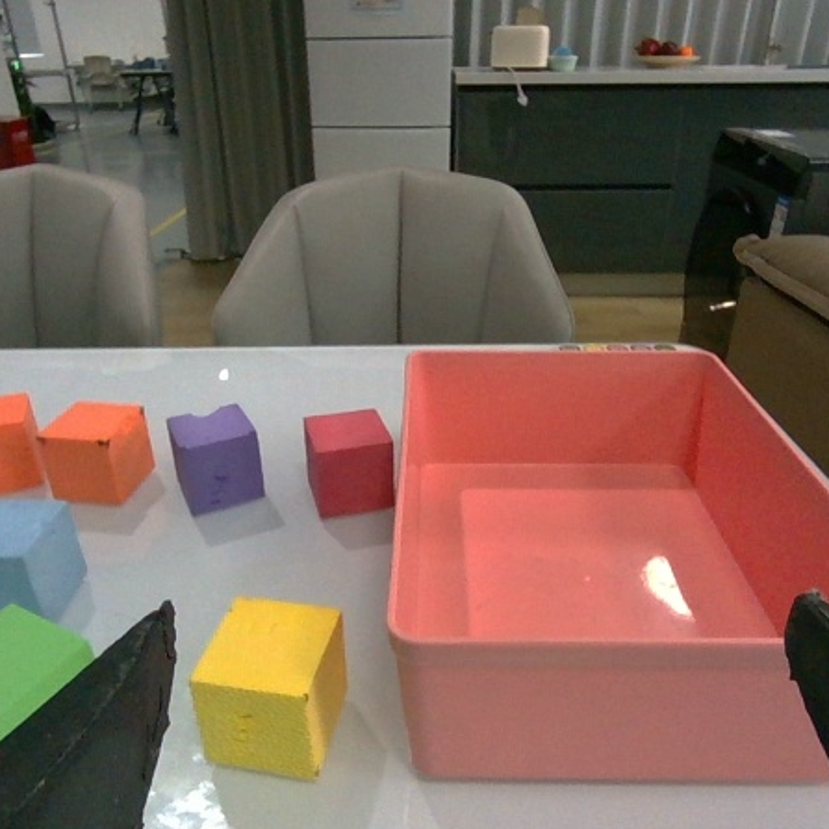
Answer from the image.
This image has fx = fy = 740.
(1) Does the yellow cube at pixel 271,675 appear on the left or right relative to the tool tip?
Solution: Left.
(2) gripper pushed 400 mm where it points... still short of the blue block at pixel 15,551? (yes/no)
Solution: No.
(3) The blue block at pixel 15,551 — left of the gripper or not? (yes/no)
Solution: Yes.
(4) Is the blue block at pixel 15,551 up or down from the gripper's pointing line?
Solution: Down.
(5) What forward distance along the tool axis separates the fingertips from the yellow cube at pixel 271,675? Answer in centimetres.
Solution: 17.5 cm.
